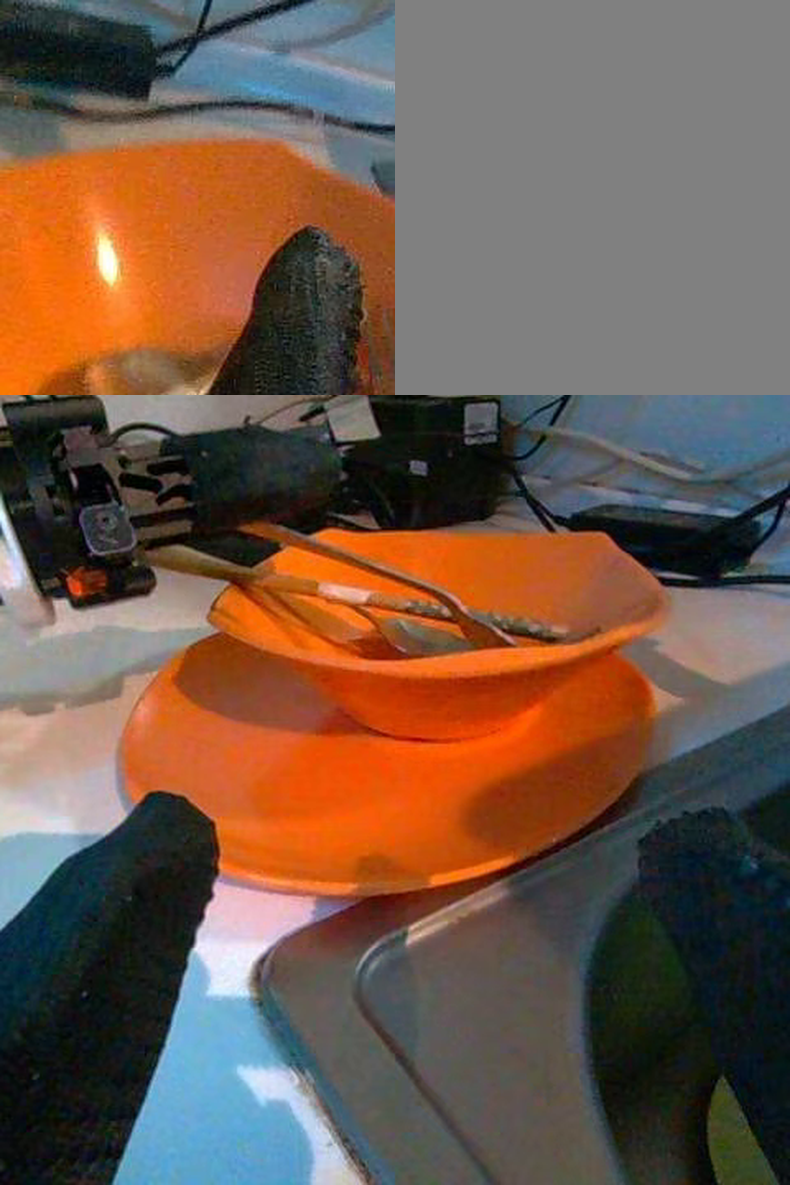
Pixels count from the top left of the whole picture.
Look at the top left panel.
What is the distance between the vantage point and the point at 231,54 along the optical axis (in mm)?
482

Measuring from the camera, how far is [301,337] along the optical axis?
0.245 feet

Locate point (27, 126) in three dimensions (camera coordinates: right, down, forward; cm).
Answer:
(-8.4, -3.6, 39.6)

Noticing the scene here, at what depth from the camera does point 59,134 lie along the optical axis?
1.303 feet

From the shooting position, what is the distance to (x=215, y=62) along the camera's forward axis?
1.575 feet

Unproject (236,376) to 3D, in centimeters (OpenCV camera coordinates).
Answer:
(0.4, 1.8, 7.1)

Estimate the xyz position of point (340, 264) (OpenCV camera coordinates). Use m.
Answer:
(0.019, 0.009, 0.093)

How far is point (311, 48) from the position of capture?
1.602 feet

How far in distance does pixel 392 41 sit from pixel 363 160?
0.093 m

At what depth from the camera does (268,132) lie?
45.7 cm

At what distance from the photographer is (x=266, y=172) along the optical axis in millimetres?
261

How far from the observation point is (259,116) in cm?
47.1

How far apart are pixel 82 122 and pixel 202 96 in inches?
3.62

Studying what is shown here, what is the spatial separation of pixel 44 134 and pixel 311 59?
0.190 metres

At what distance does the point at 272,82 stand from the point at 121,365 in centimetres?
30.3

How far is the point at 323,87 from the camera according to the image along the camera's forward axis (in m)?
0.490
